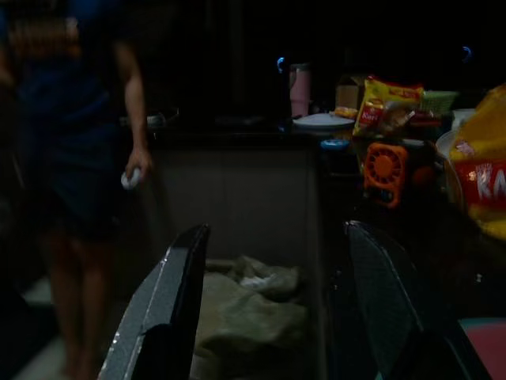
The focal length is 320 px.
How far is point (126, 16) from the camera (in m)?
0.97
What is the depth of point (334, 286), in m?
0.28
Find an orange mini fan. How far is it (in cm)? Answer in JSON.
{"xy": [385, 161], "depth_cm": 42.7}
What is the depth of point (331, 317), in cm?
24.2
